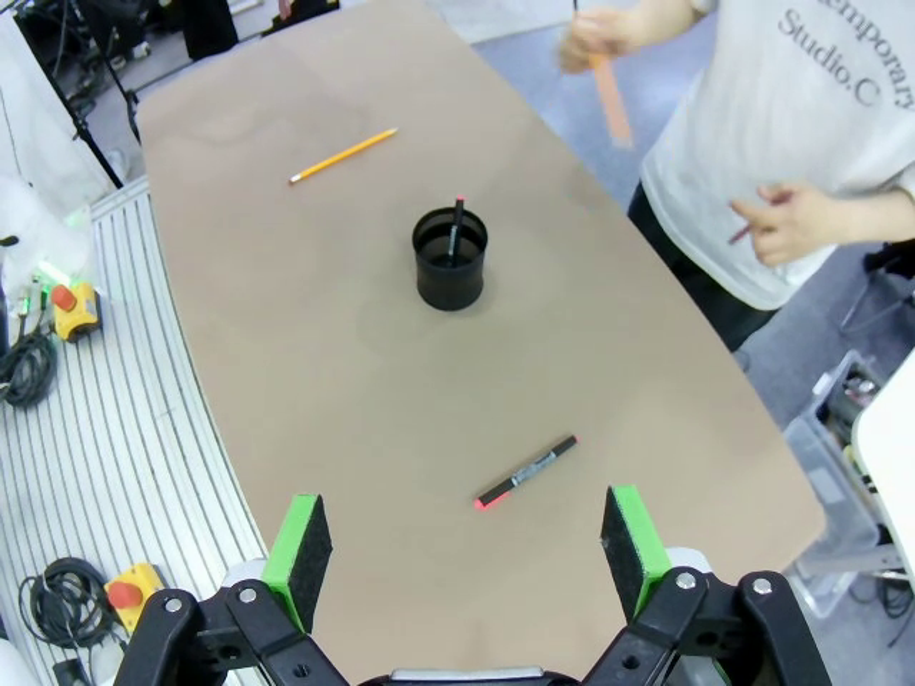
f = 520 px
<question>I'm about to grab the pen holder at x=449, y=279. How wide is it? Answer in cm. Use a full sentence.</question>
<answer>The estimated width of the pen holder at x=449, y=279 is 7.3 centimeters.</answer>
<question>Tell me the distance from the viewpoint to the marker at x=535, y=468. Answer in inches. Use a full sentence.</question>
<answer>The distance between the lens and the marker at x=535, y=468 is 21.6 inches.</answer>
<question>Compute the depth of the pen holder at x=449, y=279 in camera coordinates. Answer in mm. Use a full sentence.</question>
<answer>In this image, the depth of the pen holder at x=449, y=279 is roughly 560 millimeters.</answer>
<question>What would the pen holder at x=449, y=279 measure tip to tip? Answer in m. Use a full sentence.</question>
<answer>The span of the pen holder at x=449, y=279 along its longest direction is 0.122 meters.</answer>
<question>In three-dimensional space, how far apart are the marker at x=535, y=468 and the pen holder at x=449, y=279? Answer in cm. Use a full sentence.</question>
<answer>A string stretched from the marker at x=535, y=468 to the pen holder at x=449, y=279 would measure 22.4 centimeters.</answer>
